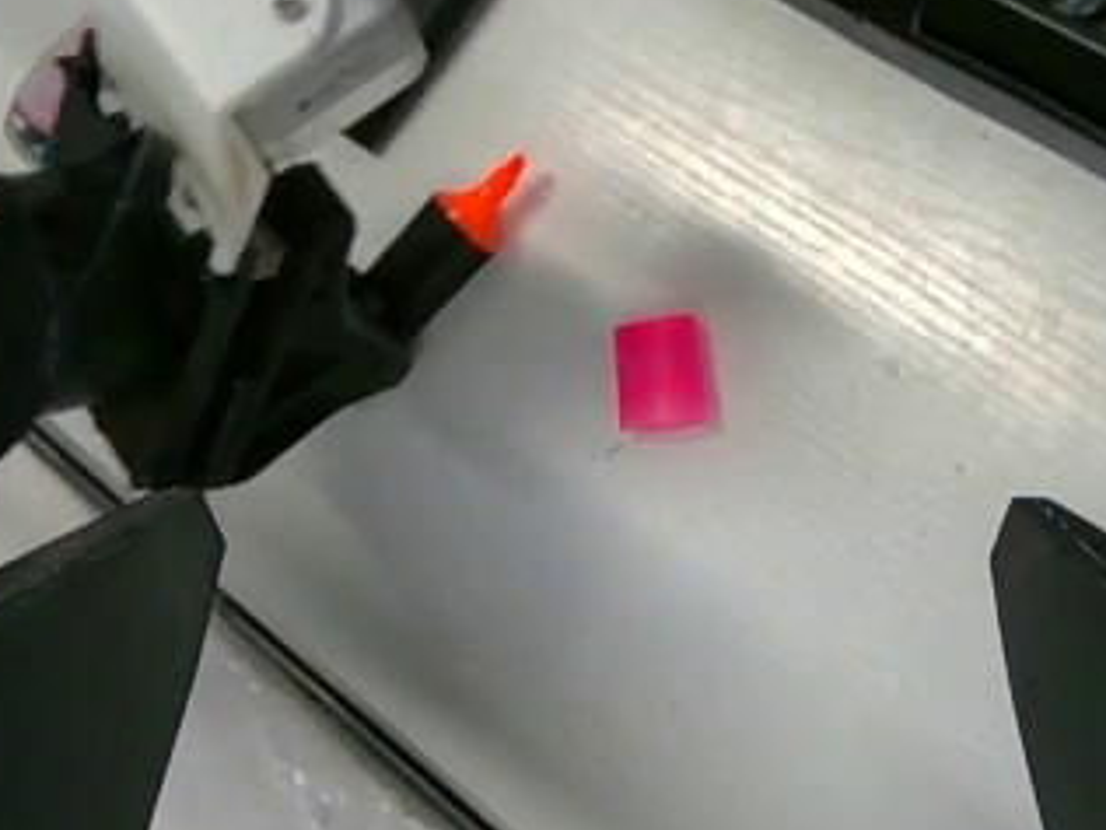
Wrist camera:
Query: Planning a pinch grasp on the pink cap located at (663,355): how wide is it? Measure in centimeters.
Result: 2.7
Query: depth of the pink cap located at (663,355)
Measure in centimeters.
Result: 38.8
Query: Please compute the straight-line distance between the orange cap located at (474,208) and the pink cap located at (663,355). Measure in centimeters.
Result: 8.0
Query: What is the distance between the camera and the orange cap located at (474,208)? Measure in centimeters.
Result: 42.1
